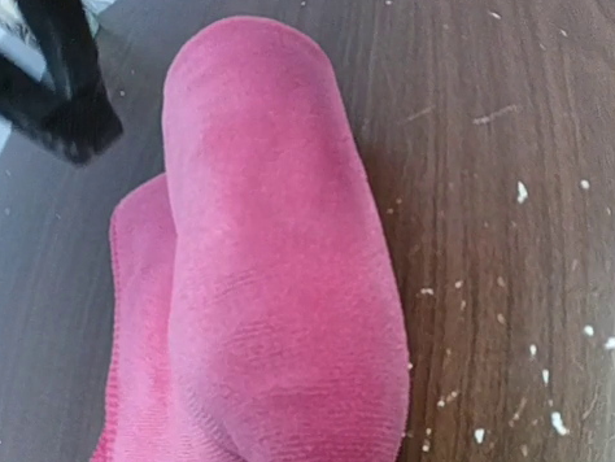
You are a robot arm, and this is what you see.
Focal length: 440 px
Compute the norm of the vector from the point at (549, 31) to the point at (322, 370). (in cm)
Straight line: 15.6 centimetres.
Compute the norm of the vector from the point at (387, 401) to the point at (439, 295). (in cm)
Straight line: 5.2 centimetres.
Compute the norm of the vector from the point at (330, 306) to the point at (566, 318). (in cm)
Straight line: 6.8 centimetres.
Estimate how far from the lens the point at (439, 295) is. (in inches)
4.8 inches or so.
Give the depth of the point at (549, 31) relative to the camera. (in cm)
Its depth is about 14.3 centimetres.
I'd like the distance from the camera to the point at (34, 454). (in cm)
Roughly 18.3 centimetres.
